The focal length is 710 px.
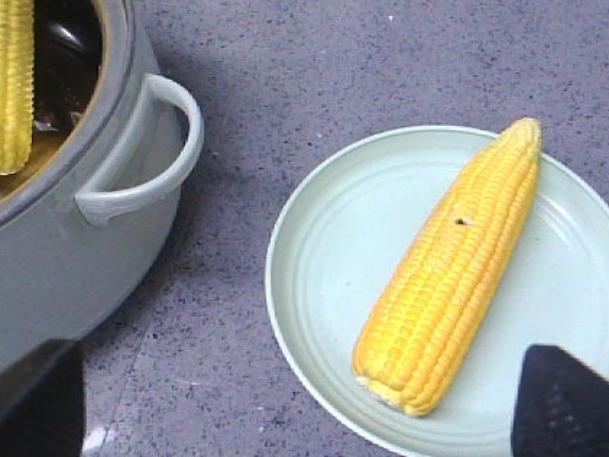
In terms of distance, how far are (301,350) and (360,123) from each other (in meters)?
0.17

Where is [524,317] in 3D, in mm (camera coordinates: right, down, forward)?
(118, 48, 387)

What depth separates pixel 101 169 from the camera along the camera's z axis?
0.30 metres

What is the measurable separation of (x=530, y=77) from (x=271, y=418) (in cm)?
28.5

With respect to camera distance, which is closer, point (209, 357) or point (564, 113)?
point (209, 357)

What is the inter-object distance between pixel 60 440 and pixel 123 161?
21.5cm

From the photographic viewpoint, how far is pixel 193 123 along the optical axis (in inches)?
12.22

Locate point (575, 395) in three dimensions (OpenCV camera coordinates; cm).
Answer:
(3.8, 2.3, 10.1)

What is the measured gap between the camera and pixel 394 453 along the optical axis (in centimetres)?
36.0

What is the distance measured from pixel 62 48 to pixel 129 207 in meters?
0.15

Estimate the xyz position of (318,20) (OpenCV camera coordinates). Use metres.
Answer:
(0.011, -0.150, 0.516)

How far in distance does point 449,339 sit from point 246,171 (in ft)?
0.57

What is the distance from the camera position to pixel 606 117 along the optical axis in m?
0.47

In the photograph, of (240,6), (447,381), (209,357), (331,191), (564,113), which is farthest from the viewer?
(240,6)

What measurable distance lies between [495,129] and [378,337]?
18.7 cm

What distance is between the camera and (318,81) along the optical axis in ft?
1.60

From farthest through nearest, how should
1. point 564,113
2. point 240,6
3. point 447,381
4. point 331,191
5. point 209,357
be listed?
point 240,6, point 564,113, point 331,191, point 209,357, point 447,381

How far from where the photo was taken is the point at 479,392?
0.37 metres

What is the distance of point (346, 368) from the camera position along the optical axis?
1.225 ft

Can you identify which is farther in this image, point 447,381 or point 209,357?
point 209,357

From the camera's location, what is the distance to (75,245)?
314 millimetres

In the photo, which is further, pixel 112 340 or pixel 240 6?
pixel 240 6

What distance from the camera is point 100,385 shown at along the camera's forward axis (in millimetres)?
381
